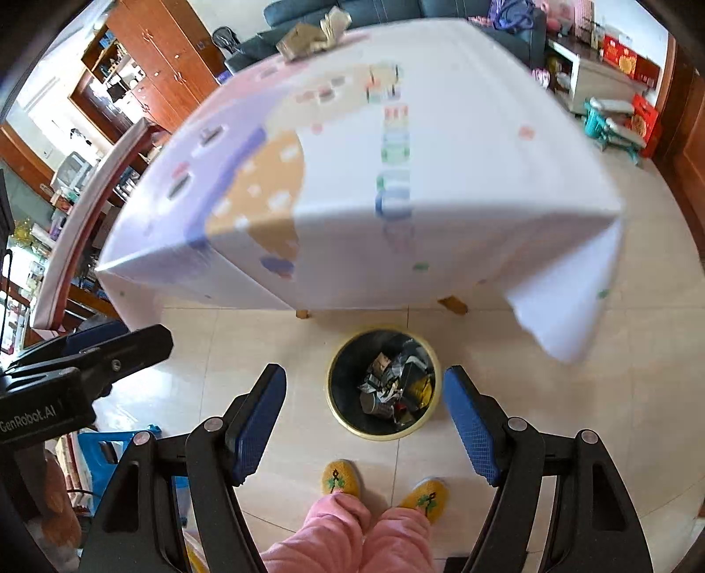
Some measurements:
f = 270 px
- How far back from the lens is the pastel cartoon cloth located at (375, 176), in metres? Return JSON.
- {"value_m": 0.167}
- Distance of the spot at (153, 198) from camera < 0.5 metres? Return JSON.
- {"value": true}
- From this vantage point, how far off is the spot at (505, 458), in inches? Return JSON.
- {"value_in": 2.4}
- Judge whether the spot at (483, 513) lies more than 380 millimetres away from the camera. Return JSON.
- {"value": true}
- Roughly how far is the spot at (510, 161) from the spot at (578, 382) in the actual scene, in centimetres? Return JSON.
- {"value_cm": 77.1}
